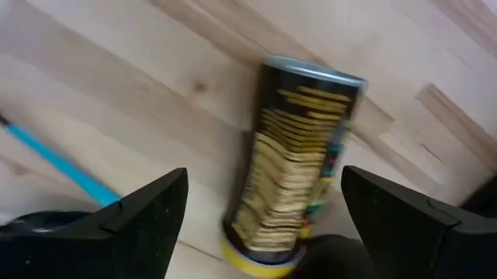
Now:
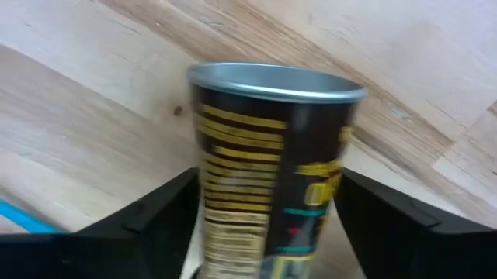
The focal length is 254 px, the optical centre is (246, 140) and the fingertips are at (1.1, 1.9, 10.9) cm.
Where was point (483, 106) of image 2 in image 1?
[412, 95]
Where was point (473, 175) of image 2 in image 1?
[406, 146]
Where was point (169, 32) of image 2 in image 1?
[198, 28]
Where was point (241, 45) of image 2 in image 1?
[248, 41]
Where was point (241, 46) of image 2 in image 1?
[247, 41]
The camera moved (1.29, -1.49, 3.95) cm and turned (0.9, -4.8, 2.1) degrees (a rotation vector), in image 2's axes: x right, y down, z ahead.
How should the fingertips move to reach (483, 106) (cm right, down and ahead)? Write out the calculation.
Same point in image 1: (412, 95)
Lens distortion: small
Without the rotation = (412, 95) rotated by (-0.9, 4.8, -2.1) degrees = (442, 90)
Disparity in x = 442 - 483 = -41 px
Pixels from centre = 442 - 246 = 196 px
Depth = (focal length * move right - pixels from centre * move ahead) / disparity = (254 * 1.29 - 196 * 3.95) / (-41) = (327.66 - 774.2) / (-41) = -446.54 / (-41) = 10.9 cm
Right of the camera = (x - centre x) * depth / focal length = (483 - 246) * 10.9 / 254 = 10.2 cm
Down from the camera = (y - centre y) * depth / focal length = (106 - 140) * 10.9 / 254 = -1.5 cm
Offset = (right, down, depth) - fingertips = (10.2, -1.5, 10.9) - (1.1, 1.9, 10.9) = (9.1, -3.4, 0.0) cm
Between the fingers? no
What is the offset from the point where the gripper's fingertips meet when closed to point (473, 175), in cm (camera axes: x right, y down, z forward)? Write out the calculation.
Same point in image 1: (406, 146)
Lens distortion: small
Without the rotation = (406, 146) rotated by (-0.9, 4.8, -2.1) degrees = (438, 144)
Disparity in x = 438 - 473 = -35 px
Pixels from centre = 438 - 246 = 192 px
Depth = (focal length * move right - pixels from centre * move ahead) / disparity = (254 * 1.29 - 192 * 3.95) / (-35) = (327.66 - 758.4) / (-35) = -430.74 / (-35) = 12.3 cm
Right of the camera = (x - centre x) * depth / focal length = (473 - 246) * 12.3 / 254 = 11.0 cm
Down from the camera = (y - centre y) * depth / focal length = (175 - 140) * 12.3 / 254 = 1.7 cm
Offset = (right, down, depth) - fingertips = (11.0, 1.7, 12.3) - (1.1, 1.9, 10.9) = (9.9, -0.2, 1.4) cm
Between the fingers? no
